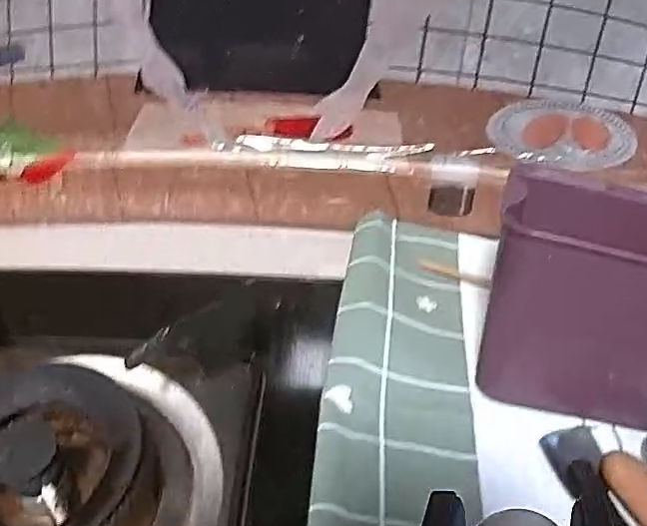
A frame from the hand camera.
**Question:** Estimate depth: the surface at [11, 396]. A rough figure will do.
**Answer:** 28 centimeters

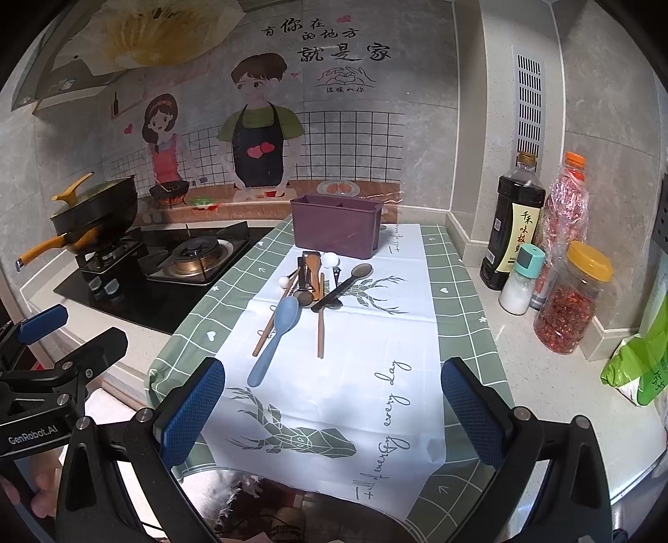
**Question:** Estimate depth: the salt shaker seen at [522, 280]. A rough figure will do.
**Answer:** 34 centimeters

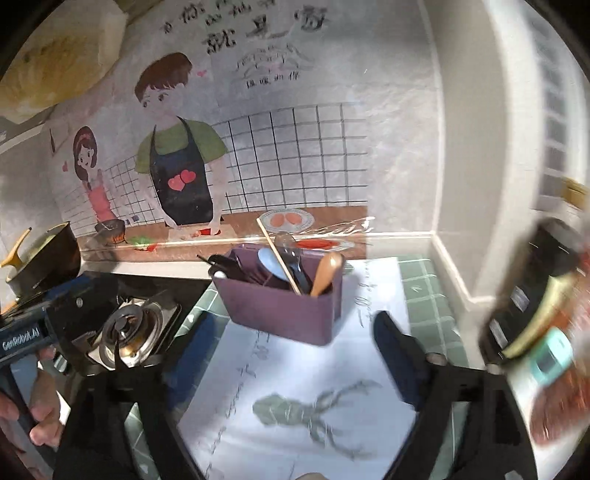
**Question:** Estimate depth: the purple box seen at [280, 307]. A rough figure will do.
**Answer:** 29 centimeters

